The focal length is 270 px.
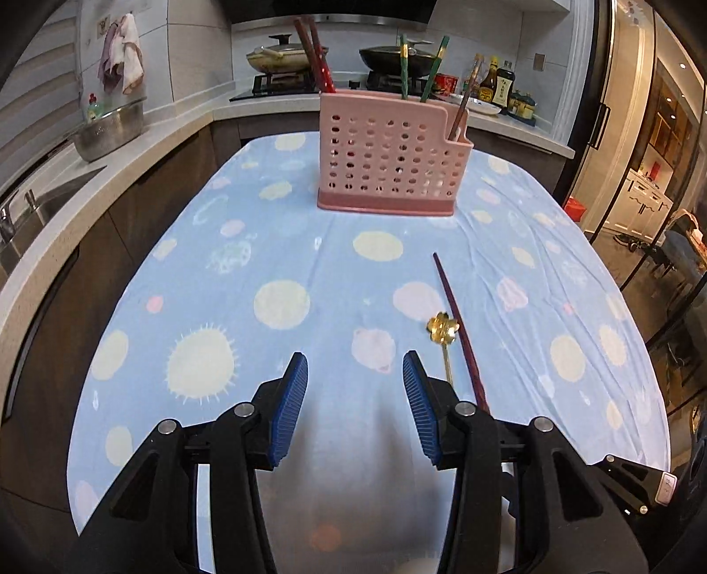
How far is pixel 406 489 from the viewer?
0.135m

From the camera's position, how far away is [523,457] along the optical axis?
0.059 metres

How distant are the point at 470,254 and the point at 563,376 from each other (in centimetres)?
17.1

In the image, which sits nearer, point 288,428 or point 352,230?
point 288,428

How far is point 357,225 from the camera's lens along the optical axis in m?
0.309

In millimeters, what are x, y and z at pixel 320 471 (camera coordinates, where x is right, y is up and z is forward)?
(-21, -116, 141)

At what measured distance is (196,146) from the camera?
1.972 ft

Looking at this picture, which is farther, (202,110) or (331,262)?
(202,110)

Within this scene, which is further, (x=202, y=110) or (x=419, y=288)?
(x=202, y=110)

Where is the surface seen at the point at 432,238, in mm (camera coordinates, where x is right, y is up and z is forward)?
(92, 56, 305)

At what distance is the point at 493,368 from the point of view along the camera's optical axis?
0.197 metres

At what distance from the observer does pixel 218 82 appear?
824 mm

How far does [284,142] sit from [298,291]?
37.9cm

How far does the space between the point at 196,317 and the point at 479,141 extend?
92.6 centimetres

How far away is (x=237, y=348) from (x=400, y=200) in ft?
0.821

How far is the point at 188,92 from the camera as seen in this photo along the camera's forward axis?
631 mm

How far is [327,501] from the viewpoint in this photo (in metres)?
0.127

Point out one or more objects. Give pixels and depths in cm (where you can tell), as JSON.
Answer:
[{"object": "steel bowl", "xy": [108, 132]}, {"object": "single dark red chopstick", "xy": [468, 353], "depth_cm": 20.5}, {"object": "pink perforated utensil holder", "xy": [389, 159], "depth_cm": 28.1}]
